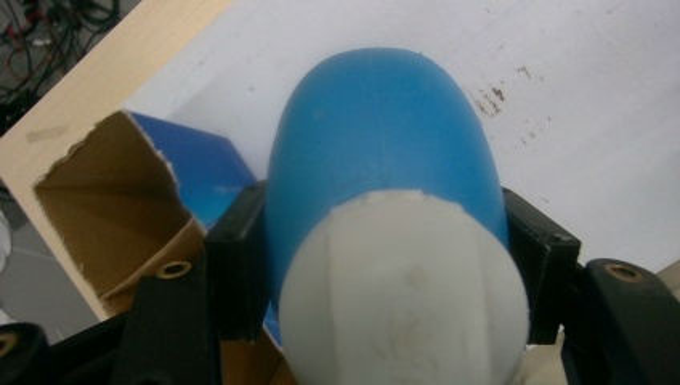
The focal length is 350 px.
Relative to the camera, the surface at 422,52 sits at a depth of 362 millimetres.
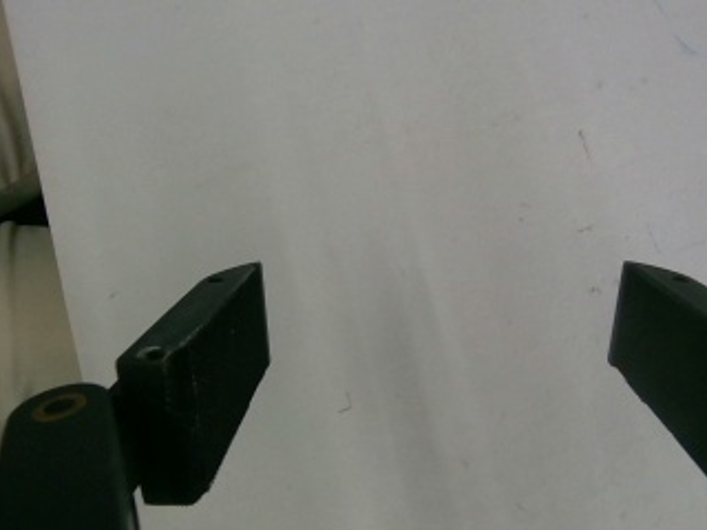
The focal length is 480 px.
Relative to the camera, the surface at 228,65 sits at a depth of 224 millimetres.
